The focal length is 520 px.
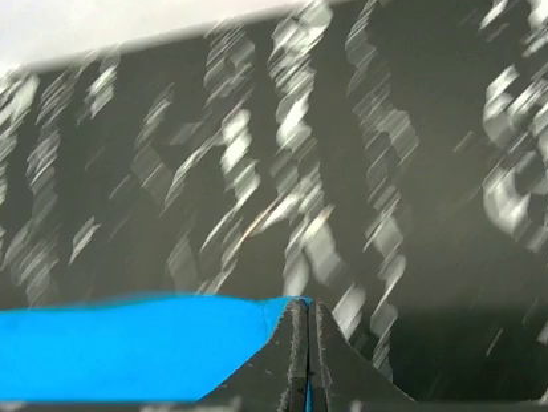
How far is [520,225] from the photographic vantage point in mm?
216

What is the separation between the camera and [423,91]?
25.9cm

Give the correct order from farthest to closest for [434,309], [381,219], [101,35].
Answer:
[101,35] → [381,219] → [434,309]

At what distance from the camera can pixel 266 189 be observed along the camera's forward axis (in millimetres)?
269

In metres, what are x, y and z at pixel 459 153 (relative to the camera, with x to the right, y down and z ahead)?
(0.087, -0.024, 0.239)

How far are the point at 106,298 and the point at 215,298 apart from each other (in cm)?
6.4

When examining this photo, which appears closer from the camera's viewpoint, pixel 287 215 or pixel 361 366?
pixel 361 366

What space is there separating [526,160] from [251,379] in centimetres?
18.7

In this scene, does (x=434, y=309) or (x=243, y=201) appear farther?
(x=243, y=201)

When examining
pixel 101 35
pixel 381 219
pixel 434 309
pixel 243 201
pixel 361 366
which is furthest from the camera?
pixel 101 35

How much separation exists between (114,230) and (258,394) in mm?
228

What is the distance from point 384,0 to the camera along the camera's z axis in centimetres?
29.0

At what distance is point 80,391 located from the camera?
0.26 metres

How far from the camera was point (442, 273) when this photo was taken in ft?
0.72

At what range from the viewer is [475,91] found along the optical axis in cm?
24.9

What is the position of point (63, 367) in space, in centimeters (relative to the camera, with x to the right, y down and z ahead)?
(-10.8, 8.3, 26.8)

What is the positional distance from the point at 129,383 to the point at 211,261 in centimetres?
7.1

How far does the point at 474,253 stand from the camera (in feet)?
0.72

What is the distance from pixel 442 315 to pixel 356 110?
11.3 cm

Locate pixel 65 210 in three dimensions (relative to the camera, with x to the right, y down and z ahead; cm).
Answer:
(-12.1, 0.3, 31.1)

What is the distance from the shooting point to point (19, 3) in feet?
1.04

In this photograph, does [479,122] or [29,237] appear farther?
[29,237]

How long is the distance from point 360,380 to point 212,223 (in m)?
0.19
